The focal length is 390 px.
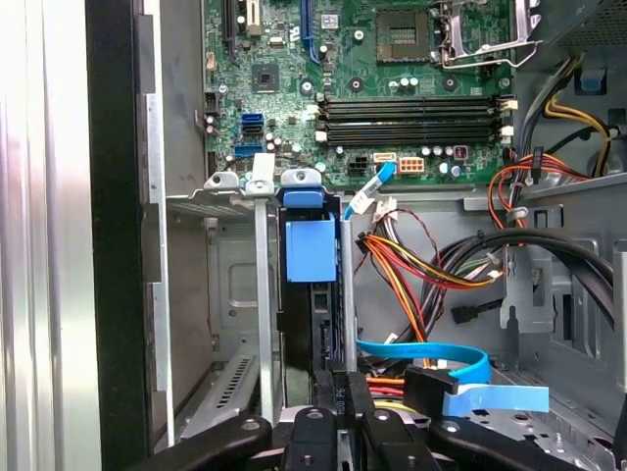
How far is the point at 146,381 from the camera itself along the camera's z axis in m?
0.151

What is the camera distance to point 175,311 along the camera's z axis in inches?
9.18

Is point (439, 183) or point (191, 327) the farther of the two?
point (439, 183)

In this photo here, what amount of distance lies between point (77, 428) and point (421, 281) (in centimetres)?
31.3

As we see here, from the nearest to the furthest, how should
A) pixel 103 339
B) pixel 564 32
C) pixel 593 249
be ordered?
pixel 103 339 < pixel 593 249 < pixel 564 32

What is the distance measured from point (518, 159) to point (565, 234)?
0.255 feet

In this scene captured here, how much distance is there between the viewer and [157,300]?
0.512 ft

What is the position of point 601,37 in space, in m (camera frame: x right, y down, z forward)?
(0.198, -0.140, 0.265)

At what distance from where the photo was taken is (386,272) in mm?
256

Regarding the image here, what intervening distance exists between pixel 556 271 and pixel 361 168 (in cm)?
16.0

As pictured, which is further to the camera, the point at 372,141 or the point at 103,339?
the point at 372,141

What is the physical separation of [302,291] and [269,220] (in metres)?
0.035

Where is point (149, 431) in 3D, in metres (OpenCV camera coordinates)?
(-0.065, 0.075, 0.152)

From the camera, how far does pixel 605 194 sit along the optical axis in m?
0.211

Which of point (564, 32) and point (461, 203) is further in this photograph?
point (461, 203)

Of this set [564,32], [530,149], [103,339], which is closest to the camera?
[103,339]

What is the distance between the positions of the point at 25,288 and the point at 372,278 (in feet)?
0.955

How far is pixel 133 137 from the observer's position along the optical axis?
14.9 centimetres

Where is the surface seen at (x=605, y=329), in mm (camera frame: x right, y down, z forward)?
(165, 50, 216)

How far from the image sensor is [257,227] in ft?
0.556

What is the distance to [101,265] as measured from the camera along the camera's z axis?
149 mm

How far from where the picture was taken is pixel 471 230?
12.52 inches

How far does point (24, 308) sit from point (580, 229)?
16.57 inches
